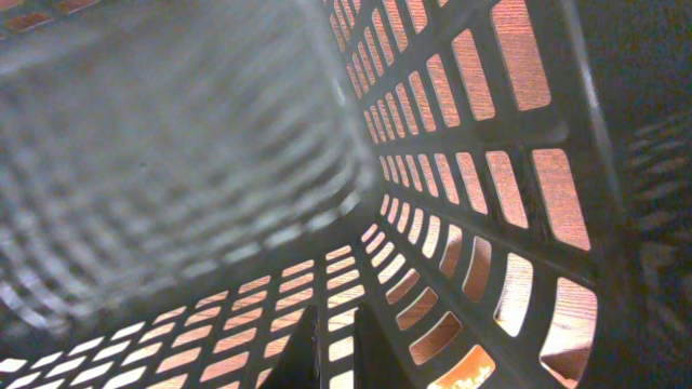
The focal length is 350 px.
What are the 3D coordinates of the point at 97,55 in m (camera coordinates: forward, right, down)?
(0.268, -0.189, -0.106)

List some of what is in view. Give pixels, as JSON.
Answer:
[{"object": "container", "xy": [465, 162]}]

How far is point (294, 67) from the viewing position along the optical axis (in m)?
0.273

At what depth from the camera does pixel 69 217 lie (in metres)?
0.284

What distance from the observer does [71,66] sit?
268 mm

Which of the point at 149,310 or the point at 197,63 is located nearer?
the point at 197,63

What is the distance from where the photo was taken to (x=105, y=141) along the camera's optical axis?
0.909ft

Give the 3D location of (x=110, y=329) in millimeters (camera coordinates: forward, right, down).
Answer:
(285, -191, 112)

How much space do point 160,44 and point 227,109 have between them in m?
0.069

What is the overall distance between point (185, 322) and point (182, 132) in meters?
0.145

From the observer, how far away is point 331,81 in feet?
0.902

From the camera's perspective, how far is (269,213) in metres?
0.289

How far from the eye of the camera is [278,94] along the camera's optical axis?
10.87 inches

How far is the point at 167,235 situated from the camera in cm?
28.9

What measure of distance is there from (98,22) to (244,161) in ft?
0.494

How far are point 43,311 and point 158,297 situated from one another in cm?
9.7
